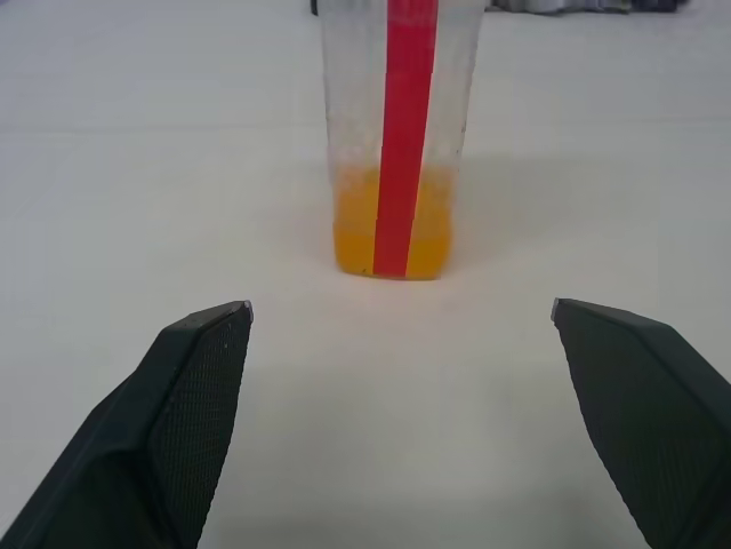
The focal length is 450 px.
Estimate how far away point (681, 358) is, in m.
0.068
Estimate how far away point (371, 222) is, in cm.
15.7
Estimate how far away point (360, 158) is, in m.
0.145
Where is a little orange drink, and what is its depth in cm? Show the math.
Location: (393, 235)
Endpoints: (328, 139), (463, 139)
Size in the image = 463 - 328 = 135 px
Real size ≈ 4.4 cm
Distance from the camera = focal length × real size / size in the image = 450 × 4.4 / 135 = 14.7 cm
